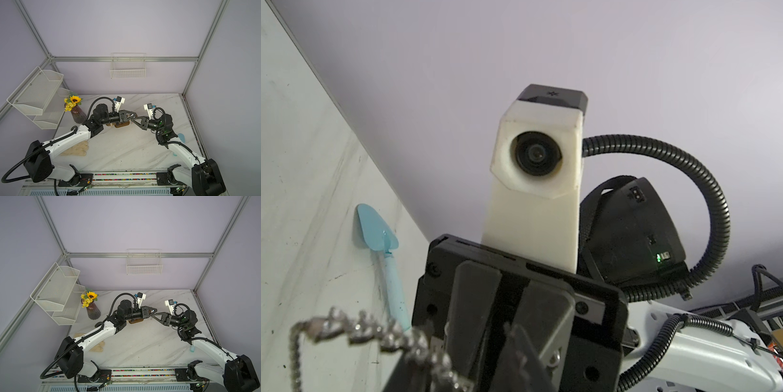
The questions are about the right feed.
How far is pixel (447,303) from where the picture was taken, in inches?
6.4 in

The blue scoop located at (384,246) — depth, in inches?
19.2 in

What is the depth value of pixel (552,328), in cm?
13.2 cm

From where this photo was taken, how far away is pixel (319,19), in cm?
55.3 cm

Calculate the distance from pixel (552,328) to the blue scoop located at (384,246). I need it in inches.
16.7 in

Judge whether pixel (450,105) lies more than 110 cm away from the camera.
nope

